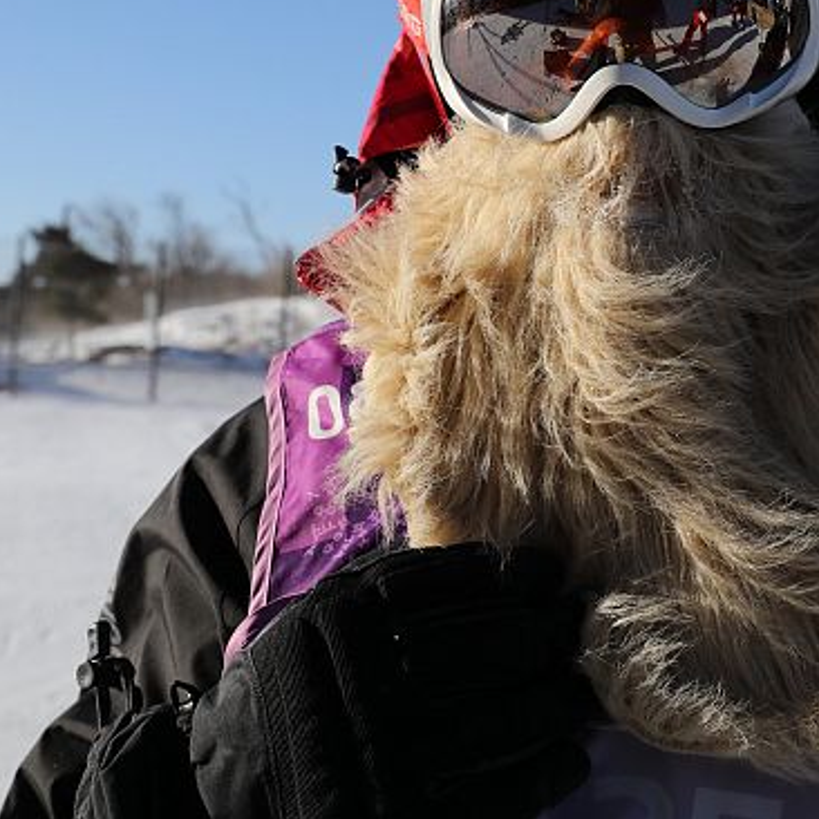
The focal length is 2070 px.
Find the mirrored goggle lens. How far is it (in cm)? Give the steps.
Pixel: (625, 16)
Edge pixels: (441, 30), (804, 3)
Size in pixels = sqrt((804 - 441)^2 + (30 - 3)^2) = 364 px
True size: about 16.9 cm
Depth = focal length * true size / size in pixels = 2070 * 16.9 / 364 = 96.1 cm
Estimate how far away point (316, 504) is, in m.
0.93
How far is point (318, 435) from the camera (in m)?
0.96
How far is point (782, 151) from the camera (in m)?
0.91
